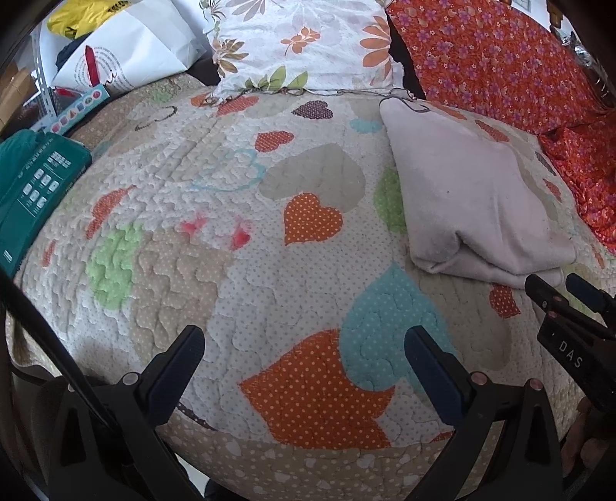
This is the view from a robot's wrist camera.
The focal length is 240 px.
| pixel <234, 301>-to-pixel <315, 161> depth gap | 10.0cm |
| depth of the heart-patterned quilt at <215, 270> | 17.5cm |
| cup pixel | cup not visible |
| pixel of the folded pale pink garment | <466, 192> |
